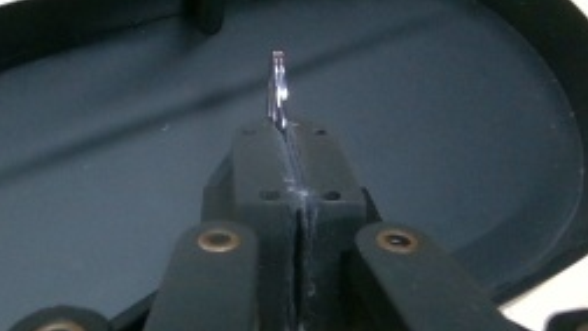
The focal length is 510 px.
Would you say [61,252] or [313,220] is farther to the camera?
[61,252]

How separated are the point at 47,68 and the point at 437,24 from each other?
0.17 metres

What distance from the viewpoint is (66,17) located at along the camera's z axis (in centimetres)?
18.1

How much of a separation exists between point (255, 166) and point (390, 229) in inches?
1.06

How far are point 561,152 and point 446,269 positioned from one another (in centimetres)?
18.7

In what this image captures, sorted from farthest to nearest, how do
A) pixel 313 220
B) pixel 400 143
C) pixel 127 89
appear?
pixel 400 143, pixel 127 89, pixel 313 220

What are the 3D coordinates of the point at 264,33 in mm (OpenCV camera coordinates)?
(-13, -57, 216)

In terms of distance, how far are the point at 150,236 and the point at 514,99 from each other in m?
0.17

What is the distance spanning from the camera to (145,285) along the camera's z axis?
6.54 inches

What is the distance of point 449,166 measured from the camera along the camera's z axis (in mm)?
214

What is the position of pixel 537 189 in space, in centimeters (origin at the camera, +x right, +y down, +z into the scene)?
(9.8, 0.9, 22.1)

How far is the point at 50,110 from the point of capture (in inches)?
7.05

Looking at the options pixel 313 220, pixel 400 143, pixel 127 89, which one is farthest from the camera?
pixel 400 143

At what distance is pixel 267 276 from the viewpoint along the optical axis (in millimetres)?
85

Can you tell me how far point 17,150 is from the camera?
0.17 m

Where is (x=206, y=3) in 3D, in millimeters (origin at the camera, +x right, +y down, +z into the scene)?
(-35, -65, 197)

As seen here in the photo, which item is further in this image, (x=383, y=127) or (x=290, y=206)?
(x=383, y=127)

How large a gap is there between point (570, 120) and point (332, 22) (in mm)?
114

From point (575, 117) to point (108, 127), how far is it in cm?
20.2

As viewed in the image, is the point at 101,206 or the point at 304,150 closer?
the point at 304,150

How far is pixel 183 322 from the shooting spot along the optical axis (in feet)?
0.19

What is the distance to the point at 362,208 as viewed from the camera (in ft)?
0.28

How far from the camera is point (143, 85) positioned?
7.58 inches
